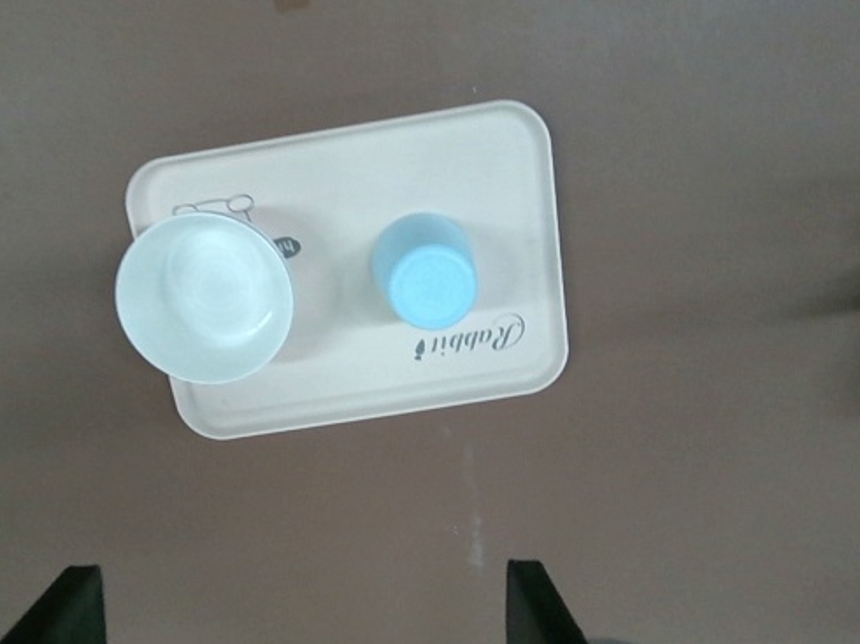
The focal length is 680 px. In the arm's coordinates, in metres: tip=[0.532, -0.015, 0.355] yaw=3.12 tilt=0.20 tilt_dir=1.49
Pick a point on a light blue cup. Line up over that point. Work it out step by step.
Light blue cup: at (425, 276)
Spot straight below the gripper: (342, 262)
Gap right in the image ≈ 0.054 m
Gap up in the image ≈ 0.008 m (measured in the arm's xy plane; from this camera angle, the point appears below the landing spot)
Image right, in the arm's axes = (cos(yaw), sin(yaw)) = (cos(3.12), sin(3.12)) = (-1.000, 0.022)
Image up, in the arm's axes = (-sin(yaw), cos(yaw)) = (-0.022, -1.000)
Move = gap right × image right + gap up × image up = 0.054 × (-1.000, 0.022) + 0.008 × (-0.022, -1.000) = (-0.054, -0.007) m
Goal = tip + move = (0.532, -0.015) + (-0.054, -0.007) = (0.478, -0.022) m
Distance to move = √((-0.054)² + (-0.007)²) = 0.054 m
Lined up already (within 0.02 m)? 0.054 ≥ 0.02, so no
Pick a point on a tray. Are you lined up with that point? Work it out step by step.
Tray: at (323, 192)
Spot straight below the gripper: (342, 262)
Gap right in the image ≈ -0.012 m
Gap up in the image ≈ 0.053 m
Image right, in the arm's axes = (cos(yaw), sin(yaw)) = (cos(3.12), sin(3.12)) = (-1.000, 0.022)
Image up, in the arm's axes = (-sin(yaw), cos(yaw)) = (-0.022, -1.000)
Move = gap right × image right + gap up × image up = -0.012 × (-1.000, 0.022) + 0.053 × (-0.022, -1.000) = (0.011, -0.053) m
Goal = tip + move = (0.532, -0.015) + (0.011, -0.053) = (0.543, -0.068) m
Distance to move = √(0.011² + (-0.053)²) = 0.054 m
Lined up (within 0.02 m)? 0.054 ≥ 0.02, so no
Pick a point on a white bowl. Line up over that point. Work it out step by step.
White bowl: at (202, 283)
Spot straight below the gripper: (342, 262)
Gap right in the image ≈ -0.102 m
Gap up in the image ≈ -0.009 m
Image right, in the arm's axes = (cos(yaw), sin(yaw)) = (cos(3.12), sin(3.12)) = (-1.000, 0.022)
Image up, in the arm's axes = (-sin(yaw), cos(yaw)) = (-0.022, -1.000)
Move = gap right × image right + gap up × image up = -0.102 × (-1.000, 0.022) + (-0.009) × (-0.022, -1.000) = (0.102, 0.007) m
Goal = tip + move = (0.532, -0.015) + (0.102, 0.007) = (0.634, -0.008) m
Distance to move = √(0.102² + 0.007²) = 0.102 m
Lined up already (within 0.02 m)? 0.102 ≥ 0.02, so no
